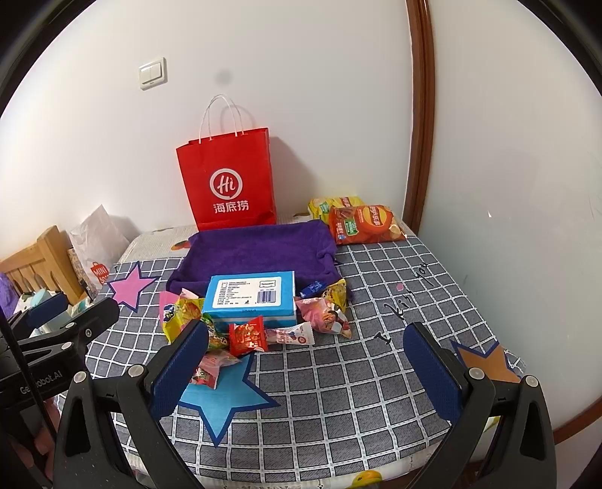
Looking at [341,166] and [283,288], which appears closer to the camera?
[283,288]

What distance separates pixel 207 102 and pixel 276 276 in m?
0.515

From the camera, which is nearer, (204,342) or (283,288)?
(204,342)

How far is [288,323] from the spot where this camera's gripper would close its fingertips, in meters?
0.250

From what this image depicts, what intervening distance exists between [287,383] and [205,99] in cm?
68.7

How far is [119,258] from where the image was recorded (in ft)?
1.938

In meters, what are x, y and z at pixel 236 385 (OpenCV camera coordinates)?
(-0.101, 0.190, 0.291)

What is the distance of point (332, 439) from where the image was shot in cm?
22.8

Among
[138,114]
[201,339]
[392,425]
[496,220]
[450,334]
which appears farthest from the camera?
[138,114]

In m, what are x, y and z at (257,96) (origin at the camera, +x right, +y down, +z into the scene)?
(-0.130, -0.431, 0.511)

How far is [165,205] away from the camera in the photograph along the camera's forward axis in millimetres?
646

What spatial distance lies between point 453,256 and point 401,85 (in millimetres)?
552

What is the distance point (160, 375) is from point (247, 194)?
539 millimetres

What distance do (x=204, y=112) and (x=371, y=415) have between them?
76.0 cm

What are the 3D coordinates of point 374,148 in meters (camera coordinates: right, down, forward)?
(0.214, -0.335, 0.648)

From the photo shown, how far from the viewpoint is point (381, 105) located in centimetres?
56.3

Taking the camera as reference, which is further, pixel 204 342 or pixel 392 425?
pixel 392 425

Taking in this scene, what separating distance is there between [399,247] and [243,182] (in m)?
0.421

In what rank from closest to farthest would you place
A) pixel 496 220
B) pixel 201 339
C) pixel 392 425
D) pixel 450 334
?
pixel 201 339, pixel 392 425, pixel 450 334, pixel 496 220

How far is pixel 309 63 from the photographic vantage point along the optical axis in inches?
18.42

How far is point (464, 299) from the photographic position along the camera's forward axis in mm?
396

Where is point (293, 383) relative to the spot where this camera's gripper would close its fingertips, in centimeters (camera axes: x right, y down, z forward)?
(-1.8, 14.5, 16.5)

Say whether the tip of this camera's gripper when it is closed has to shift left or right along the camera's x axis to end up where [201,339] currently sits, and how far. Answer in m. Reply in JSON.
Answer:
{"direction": "left", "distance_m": 0.051}

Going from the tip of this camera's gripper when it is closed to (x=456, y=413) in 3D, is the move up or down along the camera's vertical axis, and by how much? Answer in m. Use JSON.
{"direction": "down", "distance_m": 0.017}

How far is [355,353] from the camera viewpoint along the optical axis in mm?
336

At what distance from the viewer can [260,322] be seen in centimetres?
33.1

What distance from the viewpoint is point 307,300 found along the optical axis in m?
0.356
